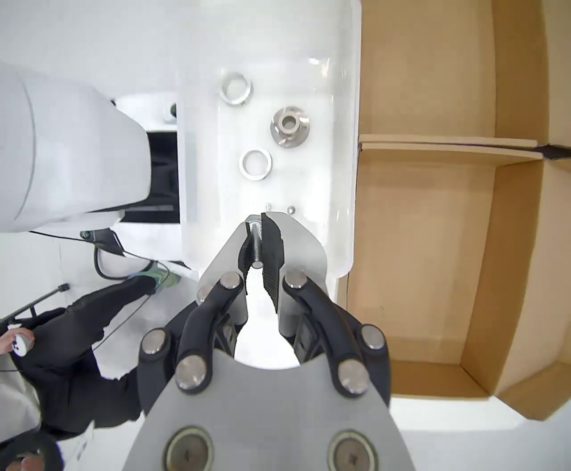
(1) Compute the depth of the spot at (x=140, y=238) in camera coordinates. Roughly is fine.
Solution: The spot at (x=140, y=238) sits about 76 cm away.
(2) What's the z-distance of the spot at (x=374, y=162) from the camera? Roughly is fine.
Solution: About 29 cm.
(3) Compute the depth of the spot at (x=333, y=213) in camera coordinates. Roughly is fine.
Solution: I'd estimate 31 cm.
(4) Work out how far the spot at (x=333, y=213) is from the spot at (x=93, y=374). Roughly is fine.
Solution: Roughly 112 cm in a straight line.
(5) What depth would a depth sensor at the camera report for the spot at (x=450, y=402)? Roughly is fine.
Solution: Roughly 32 cm.
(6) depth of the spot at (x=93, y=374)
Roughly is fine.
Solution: 81 cm from the camera.
